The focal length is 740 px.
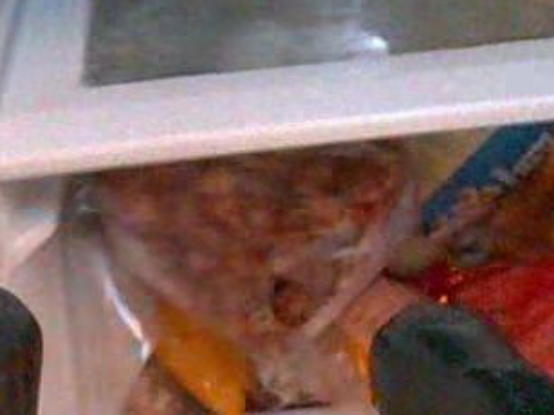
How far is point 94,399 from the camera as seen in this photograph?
34.5 centimetres

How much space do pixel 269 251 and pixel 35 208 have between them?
0.099 m

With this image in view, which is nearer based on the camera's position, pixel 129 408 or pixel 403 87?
pixel 403 87

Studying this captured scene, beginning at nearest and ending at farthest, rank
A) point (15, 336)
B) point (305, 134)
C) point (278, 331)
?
point (15, 336)
point (305, 134)
point (278, 331)

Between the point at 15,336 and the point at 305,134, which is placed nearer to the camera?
the point at 15,336

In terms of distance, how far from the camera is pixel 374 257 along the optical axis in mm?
335

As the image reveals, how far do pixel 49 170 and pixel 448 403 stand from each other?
0.540ft

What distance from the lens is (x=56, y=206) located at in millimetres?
255

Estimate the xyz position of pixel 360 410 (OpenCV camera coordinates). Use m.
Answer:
(0.045, 0.110, 0.397)

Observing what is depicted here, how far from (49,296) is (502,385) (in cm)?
23.4

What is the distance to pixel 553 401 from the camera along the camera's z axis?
0.240 ft

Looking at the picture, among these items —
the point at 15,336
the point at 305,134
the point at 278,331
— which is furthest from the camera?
the point at 278,331

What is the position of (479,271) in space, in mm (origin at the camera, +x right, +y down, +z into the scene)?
(108, 36, 414)

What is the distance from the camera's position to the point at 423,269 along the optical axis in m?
0.406

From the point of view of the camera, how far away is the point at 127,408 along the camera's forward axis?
37.3 cm

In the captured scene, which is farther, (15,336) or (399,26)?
(399,26)

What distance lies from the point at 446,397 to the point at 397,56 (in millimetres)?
176

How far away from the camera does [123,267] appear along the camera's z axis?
0.321m

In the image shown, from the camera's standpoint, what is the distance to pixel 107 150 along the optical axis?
0.216 m

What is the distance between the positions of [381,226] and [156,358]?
0.129m

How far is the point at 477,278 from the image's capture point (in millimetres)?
410

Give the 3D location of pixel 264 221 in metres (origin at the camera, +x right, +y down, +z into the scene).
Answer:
(-0.006, 0.006, 0.297)

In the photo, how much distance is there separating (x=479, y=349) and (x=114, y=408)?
31.3 centimetres
